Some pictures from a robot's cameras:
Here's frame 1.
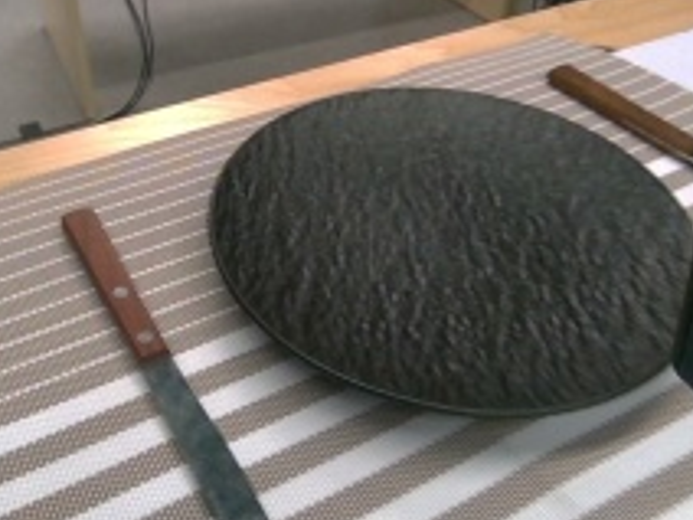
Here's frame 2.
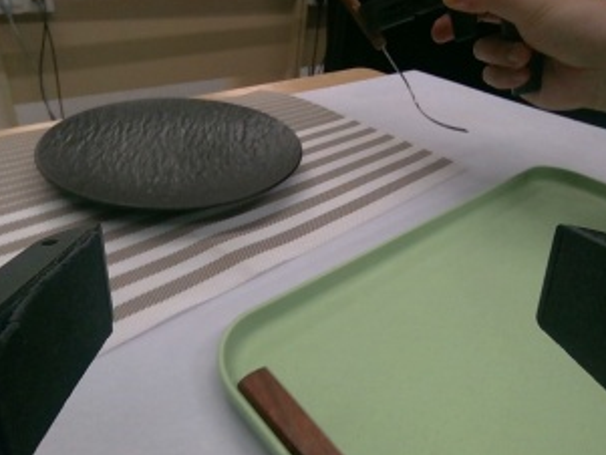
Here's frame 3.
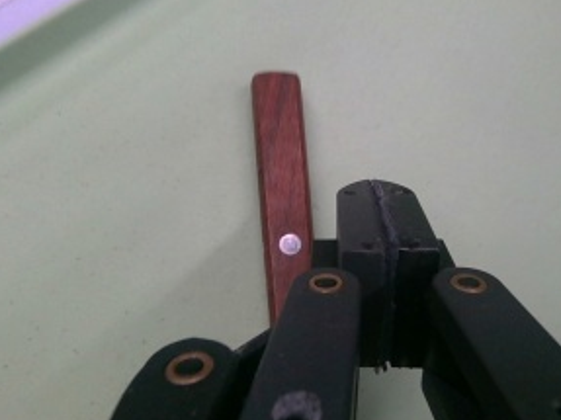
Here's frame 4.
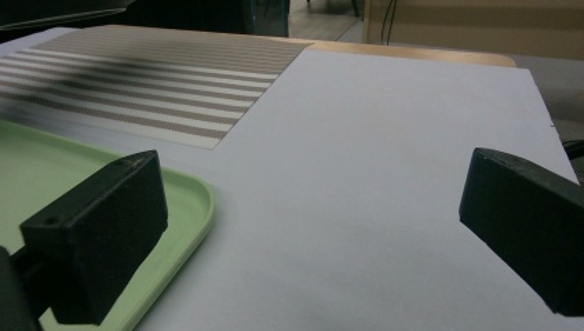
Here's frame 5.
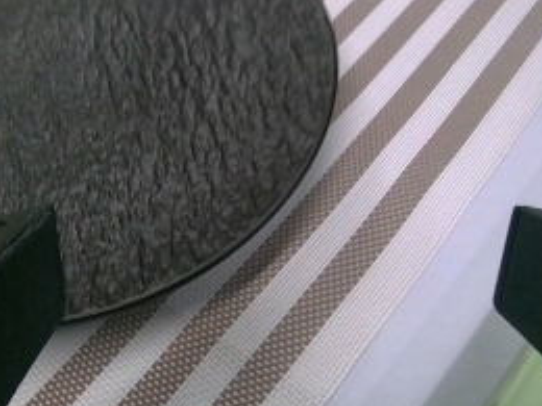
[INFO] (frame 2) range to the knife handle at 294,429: 17.0 centimeters
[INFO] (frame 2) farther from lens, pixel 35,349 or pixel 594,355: pixel 594,355
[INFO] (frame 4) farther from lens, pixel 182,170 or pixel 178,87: pixel 178,87
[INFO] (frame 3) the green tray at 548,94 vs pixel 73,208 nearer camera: pixel 73,208
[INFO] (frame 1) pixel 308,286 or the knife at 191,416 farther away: pixel 308,286
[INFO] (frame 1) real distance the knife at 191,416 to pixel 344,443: 5.6 centimeters
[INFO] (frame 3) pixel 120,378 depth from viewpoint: 11.5 centimeters
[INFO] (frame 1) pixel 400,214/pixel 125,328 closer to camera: pixel 125,328
